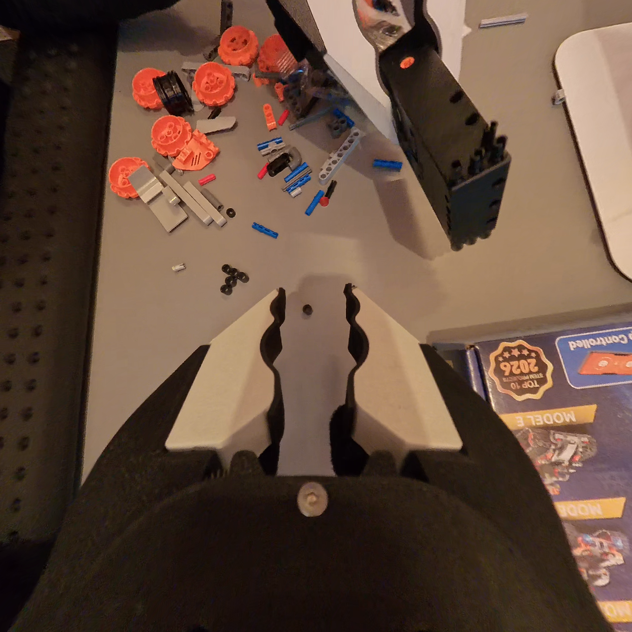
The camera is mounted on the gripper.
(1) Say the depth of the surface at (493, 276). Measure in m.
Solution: ~0.208 m
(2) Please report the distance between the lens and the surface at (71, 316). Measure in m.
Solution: ~0.225 m
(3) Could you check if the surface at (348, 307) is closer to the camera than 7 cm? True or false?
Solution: false
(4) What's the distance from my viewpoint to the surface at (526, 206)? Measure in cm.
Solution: ~21.4 cm
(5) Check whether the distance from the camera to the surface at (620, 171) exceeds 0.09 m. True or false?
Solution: true
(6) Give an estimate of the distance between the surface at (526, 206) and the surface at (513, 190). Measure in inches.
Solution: ~0.7 in
